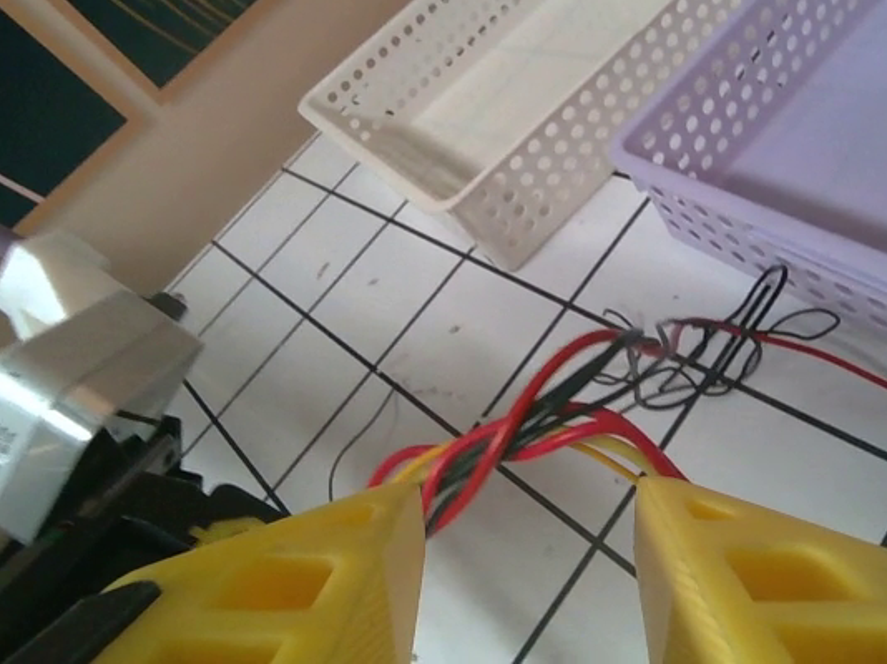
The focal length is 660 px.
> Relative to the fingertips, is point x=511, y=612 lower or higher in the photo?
lower
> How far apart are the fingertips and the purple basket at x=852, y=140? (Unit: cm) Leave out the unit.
35.5
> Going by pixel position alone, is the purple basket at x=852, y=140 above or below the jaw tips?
above
